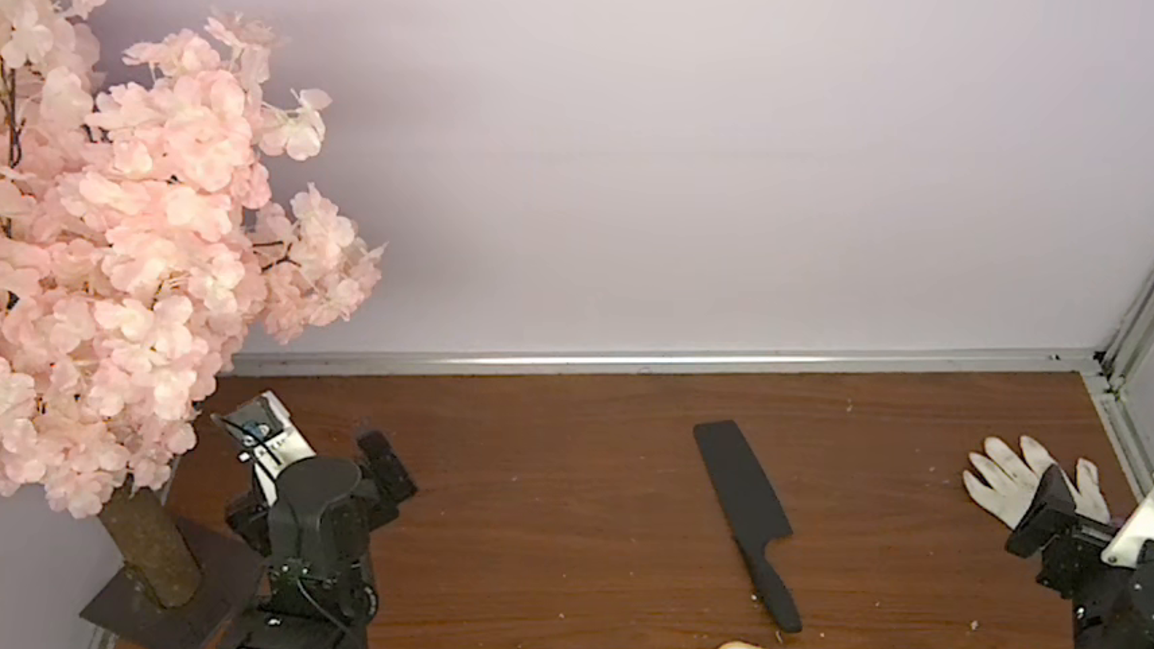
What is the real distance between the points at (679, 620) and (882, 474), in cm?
31.1
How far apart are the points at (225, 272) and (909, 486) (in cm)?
77.2
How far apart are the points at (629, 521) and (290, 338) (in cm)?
43.3
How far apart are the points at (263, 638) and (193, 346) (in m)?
0.194
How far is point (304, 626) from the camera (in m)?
0.644
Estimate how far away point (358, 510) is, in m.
0.660
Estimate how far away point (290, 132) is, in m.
0.685
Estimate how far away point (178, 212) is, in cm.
64.5
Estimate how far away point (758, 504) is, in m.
1.097
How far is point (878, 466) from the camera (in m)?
1.135
